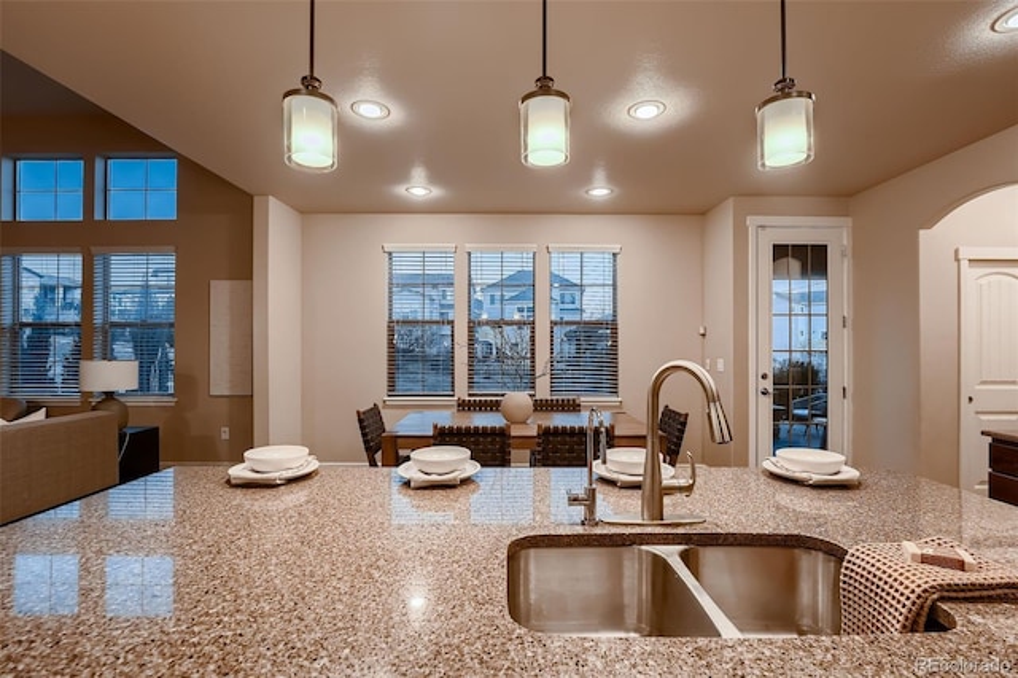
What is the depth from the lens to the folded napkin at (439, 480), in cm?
149.0
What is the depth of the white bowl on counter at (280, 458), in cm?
155.3
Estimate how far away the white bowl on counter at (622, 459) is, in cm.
156.0
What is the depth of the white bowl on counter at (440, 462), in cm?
153.8
